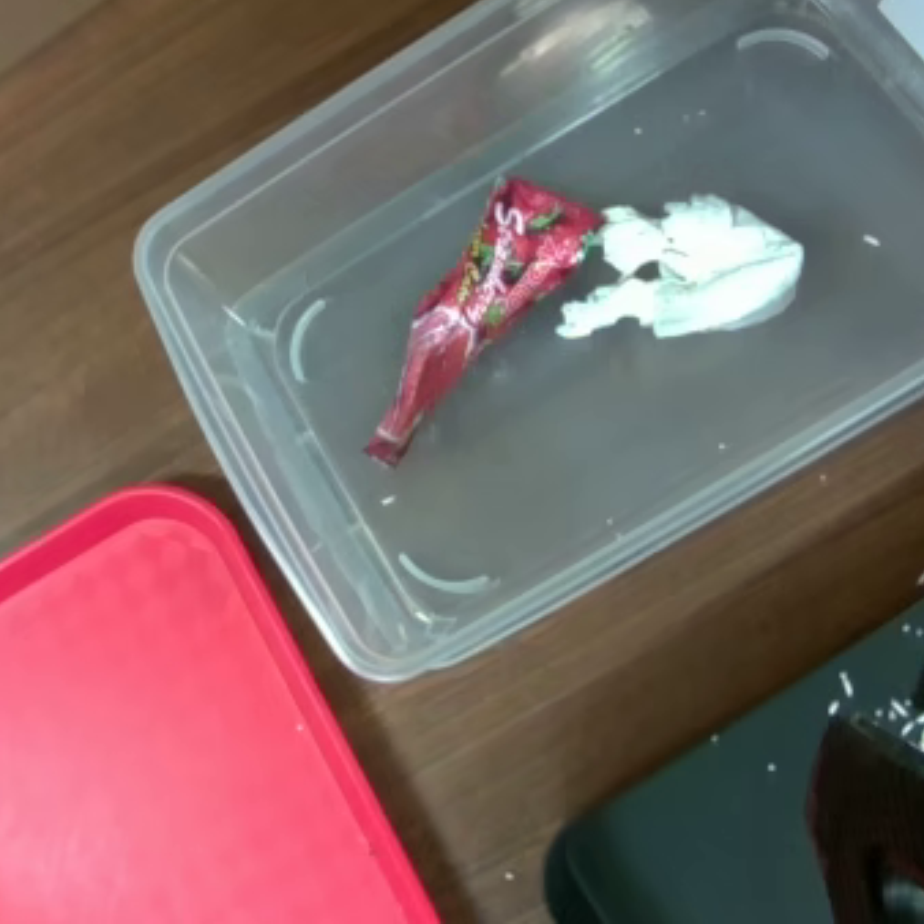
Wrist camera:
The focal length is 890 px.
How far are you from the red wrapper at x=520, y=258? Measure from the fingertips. That's about 11.9 inches.
